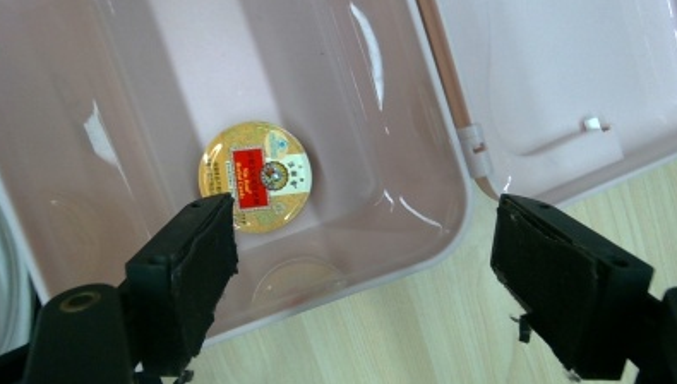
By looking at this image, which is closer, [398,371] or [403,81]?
[403,81]

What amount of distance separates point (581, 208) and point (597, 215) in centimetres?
1.4

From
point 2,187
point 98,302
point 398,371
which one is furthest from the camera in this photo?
point 398,371

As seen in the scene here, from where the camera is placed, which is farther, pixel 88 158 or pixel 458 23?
pixel 88 158

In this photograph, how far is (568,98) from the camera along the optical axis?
18.4 cm

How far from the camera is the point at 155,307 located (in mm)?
65

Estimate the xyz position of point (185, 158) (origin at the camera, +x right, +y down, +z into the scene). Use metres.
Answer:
(-0.103, -0.023, 0.249)

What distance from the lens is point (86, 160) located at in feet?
0.791

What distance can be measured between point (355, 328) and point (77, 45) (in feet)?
0.883

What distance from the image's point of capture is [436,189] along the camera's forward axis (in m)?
0.159

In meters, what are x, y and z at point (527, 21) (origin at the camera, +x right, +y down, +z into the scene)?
(0.089, -0.080, 0.176)

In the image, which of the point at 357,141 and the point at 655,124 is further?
the point at 357,141

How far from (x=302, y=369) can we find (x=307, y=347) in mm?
17

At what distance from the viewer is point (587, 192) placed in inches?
6.64

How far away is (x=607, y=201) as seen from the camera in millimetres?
291

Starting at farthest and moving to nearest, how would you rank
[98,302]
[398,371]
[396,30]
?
[398,371] → [396,30] → [98,302]

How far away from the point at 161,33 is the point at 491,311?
0.307 metres

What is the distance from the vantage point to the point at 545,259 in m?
0.076

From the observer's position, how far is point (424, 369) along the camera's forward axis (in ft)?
0.930

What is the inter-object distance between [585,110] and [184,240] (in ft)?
0.649

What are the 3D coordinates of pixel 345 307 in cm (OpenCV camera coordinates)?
(0.5, 8.4, 27.2)

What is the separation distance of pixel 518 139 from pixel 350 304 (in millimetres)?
162

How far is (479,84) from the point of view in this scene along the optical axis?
0.544 ft
